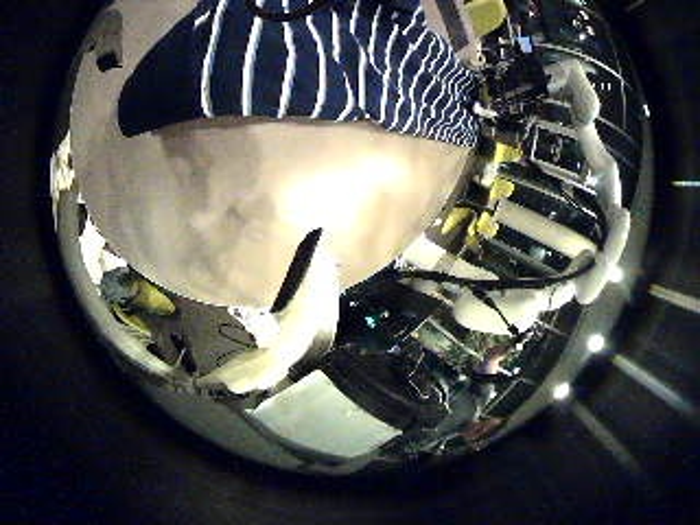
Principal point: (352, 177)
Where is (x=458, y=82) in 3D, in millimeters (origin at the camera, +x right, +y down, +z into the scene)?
(233, -210, 293)

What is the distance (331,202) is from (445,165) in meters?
0.303

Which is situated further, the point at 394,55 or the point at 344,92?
the point at 394,55

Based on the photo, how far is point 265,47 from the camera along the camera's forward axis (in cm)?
9.0

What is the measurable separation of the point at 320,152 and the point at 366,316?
0.488 metres

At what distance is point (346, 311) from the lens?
0.395m

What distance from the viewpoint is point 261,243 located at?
0.570 ft

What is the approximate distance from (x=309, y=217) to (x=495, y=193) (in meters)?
3.644

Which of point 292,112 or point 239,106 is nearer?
point 239,106

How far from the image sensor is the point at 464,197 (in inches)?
108.98

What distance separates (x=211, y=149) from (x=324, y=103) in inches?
4.45

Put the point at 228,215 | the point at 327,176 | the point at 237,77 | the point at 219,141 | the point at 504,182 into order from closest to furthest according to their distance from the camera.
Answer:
the point at 237,77, the point at 219,141, the point at 228,215, the point at 327,176, the point at 504,182

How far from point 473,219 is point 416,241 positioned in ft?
8.372

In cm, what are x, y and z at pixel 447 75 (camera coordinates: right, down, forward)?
(17.8, -19.1, 25.2)

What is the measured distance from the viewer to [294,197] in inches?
7.23

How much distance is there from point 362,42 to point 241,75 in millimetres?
125

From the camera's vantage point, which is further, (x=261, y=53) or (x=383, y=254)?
(x=383, y=254)

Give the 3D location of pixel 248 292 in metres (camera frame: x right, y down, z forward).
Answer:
(-0.147, 0.162, 0.177)

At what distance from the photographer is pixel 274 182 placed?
0.166 metres

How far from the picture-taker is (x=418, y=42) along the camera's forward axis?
184mm

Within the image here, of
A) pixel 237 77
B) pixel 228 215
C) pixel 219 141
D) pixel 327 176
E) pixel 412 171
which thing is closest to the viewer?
pixel 237 77

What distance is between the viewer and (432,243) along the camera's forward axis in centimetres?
45.8

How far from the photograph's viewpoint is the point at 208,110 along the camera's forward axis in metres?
0.087
